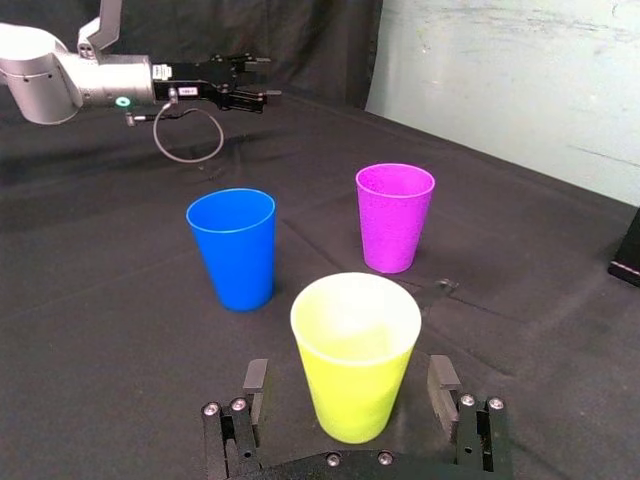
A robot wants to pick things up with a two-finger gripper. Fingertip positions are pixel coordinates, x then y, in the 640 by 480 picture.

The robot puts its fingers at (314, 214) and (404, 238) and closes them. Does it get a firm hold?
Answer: No

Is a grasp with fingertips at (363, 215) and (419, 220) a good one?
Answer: No

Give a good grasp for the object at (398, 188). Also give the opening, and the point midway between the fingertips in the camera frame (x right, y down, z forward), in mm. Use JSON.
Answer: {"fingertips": [[343, 206], [442, 214]], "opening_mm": 84, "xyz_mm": [58, -31, 338]}

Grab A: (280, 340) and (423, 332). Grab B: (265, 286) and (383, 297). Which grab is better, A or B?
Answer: A

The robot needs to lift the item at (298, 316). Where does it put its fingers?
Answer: [[276, 348], [434, 358]]

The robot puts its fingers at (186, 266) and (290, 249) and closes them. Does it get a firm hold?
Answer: Yes

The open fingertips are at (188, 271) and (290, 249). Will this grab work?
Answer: Yes

